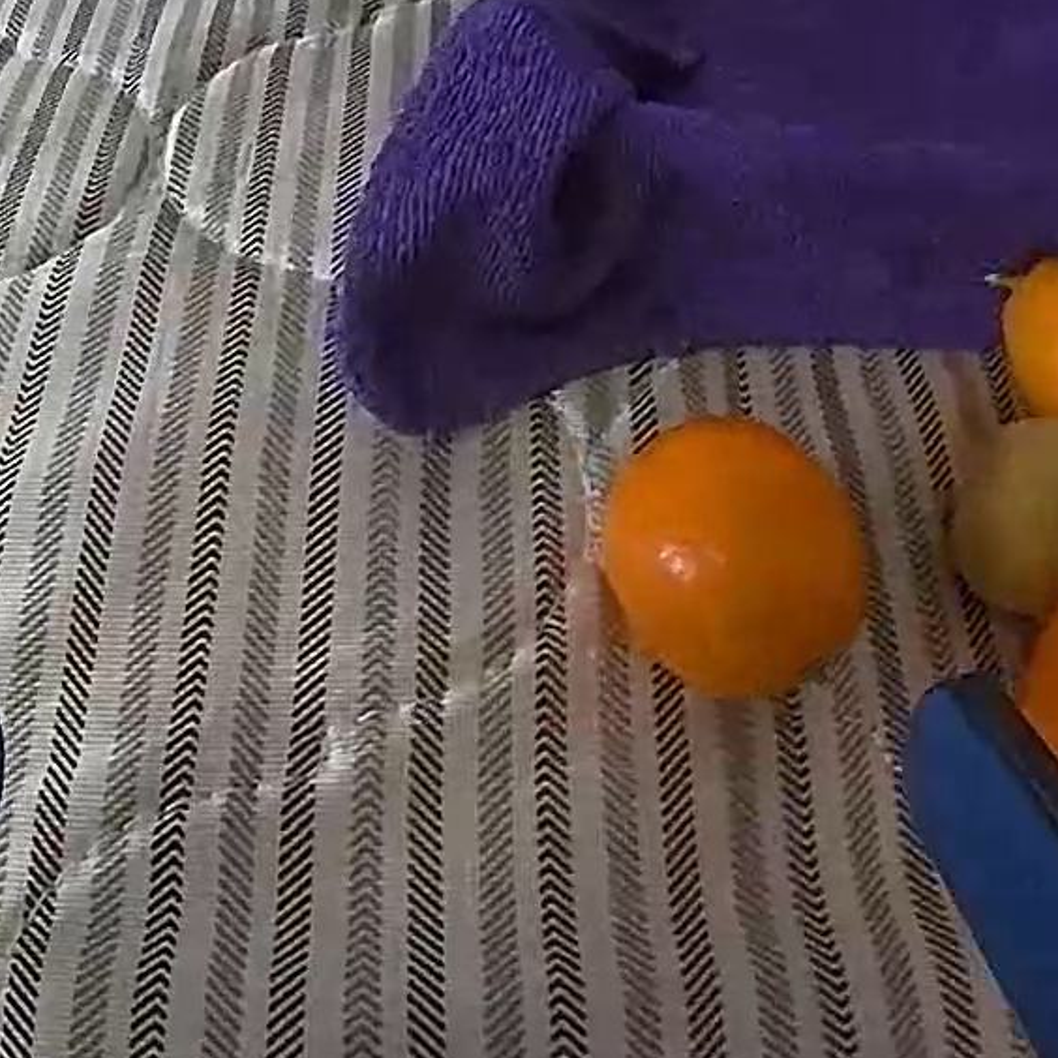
The towel at (865, 10) stays put while the large orange at (730, 544) is moved to it. Is that move closer to the camera or farther from the camera? Farther
vertically in the picture, does the large orange at (730, 544) go down or up to reach the towel at (865, 10)? Up
Is the large orange at (730, 544) too wide for gripper fingers that max out at 3.1 inches? Yes or no? No
